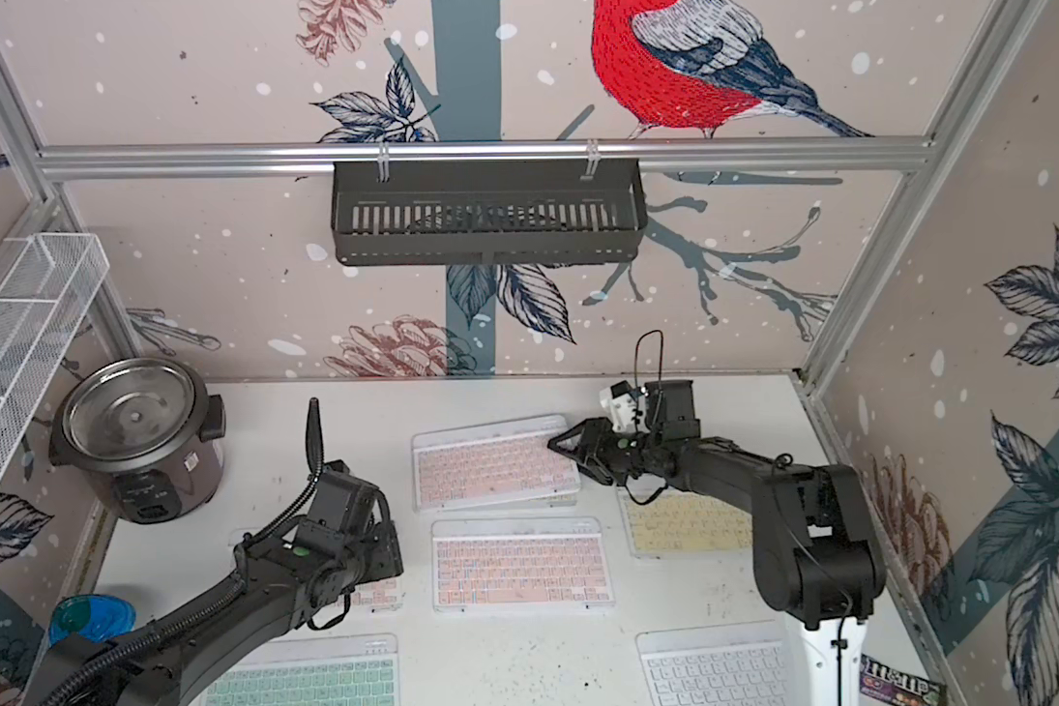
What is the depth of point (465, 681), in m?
0.894
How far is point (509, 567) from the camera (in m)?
0.997
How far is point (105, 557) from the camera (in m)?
1.018
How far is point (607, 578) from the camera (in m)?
0.982
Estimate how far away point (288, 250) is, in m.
1.093
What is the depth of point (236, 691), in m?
0.881
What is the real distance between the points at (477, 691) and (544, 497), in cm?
30.8
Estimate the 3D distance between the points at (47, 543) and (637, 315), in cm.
98.0
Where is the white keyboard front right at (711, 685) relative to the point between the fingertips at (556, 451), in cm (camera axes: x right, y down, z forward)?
16.3, 29.1, -19.1
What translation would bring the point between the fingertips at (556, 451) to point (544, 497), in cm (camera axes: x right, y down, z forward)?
-2.0, 7.0, -1.4
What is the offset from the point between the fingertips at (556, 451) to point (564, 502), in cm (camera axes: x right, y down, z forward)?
1.0, 7.7, -1.1
